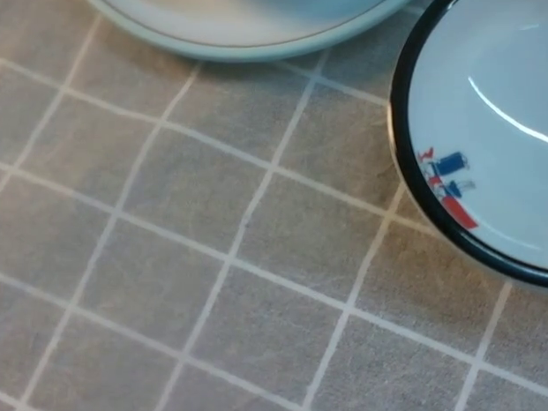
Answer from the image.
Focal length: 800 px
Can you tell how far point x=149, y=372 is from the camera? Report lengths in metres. It's about 0.295 metres away.
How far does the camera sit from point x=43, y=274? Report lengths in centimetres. 31.5 centimetres or so.
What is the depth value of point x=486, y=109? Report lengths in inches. Approximately 10.5 inches.
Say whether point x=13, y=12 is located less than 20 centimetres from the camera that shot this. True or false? false
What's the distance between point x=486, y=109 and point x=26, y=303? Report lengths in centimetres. 18.6 centimetres or so.
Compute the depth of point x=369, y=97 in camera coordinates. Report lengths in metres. Close to 0.306 metres.
